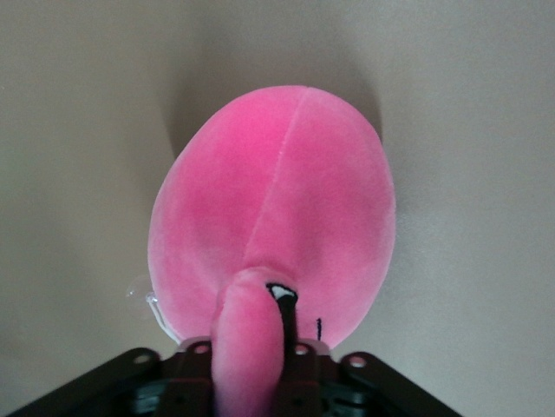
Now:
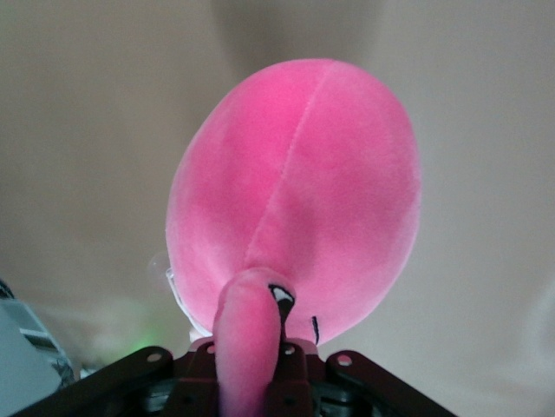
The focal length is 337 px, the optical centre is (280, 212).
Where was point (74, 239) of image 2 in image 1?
hidden
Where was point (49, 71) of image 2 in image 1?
[37, 256]
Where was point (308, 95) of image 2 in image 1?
moved
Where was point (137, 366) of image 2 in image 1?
on the gripper
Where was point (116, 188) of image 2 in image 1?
hidden
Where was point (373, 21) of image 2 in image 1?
[421, 237]
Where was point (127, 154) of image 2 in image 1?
[125, 334]
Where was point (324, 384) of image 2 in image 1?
on the gripper
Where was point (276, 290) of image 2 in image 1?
moved
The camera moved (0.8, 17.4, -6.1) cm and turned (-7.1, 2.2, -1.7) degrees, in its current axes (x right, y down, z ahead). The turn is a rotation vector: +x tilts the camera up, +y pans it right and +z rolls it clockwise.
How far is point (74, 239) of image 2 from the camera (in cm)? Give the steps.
Match in image 1: hidden, so can't triangulate
Depth by eye ≈ 61.5 cm
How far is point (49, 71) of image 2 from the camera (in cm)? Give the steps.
Match in image 1: (37, 256)
Lens distortion: small
Without the rotation = (37, 256) rotated by (7.1, -2.2, 1.7) degrees = (18, 207)
Parallax in y = 207 - 71 = 136 px
Pixels from centre = 207 - 212 = -5 px
Depth = (focal length · move down - pixels from centre · move ahead) / parallax = (337 · 17.4 - (-5) · (-6.1)) / 136 = (5863.8 - 30.5) / 136 = 5833.3 / 136 = 42.9 cm
